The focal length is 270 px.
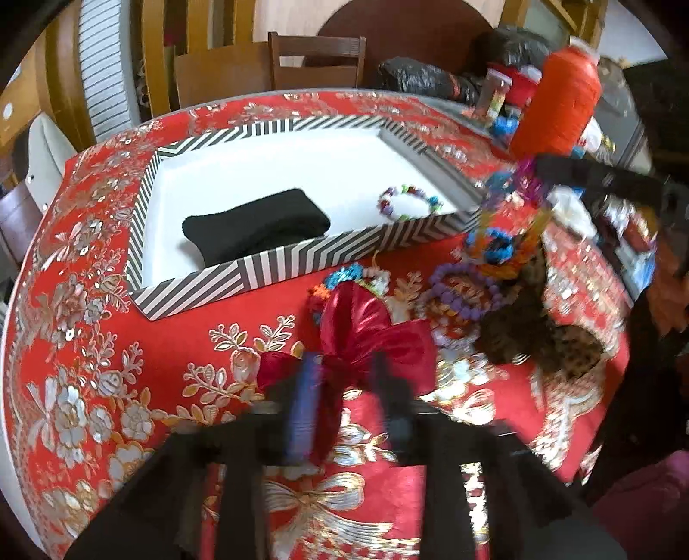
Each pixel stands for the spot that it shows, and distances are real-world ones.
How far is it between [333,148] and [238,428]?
33.7 centimetres

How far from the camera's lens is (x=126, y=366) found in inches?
5.25

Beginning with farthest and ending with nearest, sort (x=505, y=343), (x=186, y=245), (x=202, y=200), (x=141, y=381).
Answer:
1. (x=202, y=200)
2. (x=186, y=245)
3. (x=505, y=343)
4. (x=141, y=381)

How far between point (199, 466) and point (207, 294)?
0.406ft

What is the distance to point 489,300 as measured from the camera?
0.210 m

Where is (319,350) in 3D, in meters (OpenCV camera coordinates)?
(-0.016, 0.039, 0.166)

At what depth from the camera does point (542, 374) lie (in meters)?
0.172

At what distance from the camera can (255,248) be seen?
0.180 m

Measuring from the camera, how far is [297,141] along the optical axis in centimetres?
31.5

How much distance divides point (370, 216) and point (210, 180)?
18.0 cm

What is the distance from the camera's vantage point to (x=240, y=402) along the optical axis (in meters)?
0.139

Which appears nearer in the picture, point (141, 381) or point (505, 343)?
point (141, 381)

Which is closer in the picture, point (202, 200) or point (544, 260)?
point (544, 260)

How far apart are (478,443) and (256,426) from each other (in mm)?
69

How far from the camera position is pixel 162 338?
15.1 cm

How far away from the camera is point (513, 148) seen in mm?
403

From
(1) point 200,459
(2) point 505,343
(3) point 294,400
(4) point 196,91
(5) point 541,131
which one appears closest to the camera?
(1) point 200,459

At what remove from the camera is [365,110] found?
1.489 feet

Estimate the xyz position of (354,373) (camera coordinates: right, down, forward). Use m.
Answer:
(0.005, 0.042, 0.129)

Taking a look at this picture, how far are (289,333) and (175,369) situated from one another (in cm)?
8.3

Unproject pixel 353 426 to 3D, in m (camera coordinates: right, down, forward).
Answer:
(0.005, 0.081, 0.141)

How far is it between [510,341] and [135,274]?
10.79 inches
